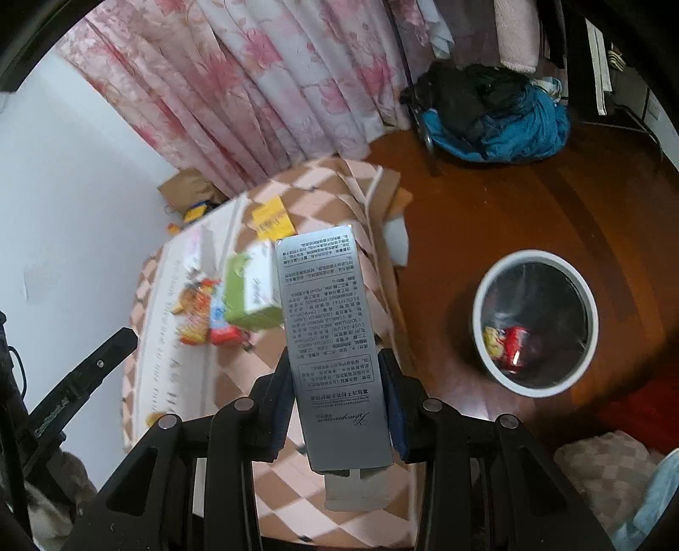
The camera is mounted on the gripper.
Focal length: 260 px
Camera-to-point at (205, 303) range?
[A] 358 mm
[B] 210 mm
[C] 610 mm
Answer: [A]
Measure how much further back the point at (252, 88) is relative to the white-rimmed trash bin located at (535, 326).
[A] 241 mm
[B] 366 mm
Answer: [A]
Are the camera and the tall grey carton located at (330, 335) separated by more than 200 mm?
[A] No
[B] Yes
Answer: [A]
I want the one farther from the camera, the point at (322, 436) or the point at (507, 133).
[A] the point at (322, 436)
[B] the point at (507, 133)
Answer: [B]
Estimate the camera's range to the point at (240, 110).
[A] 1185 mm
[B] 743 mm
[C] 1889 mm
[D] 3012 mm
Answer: [B]
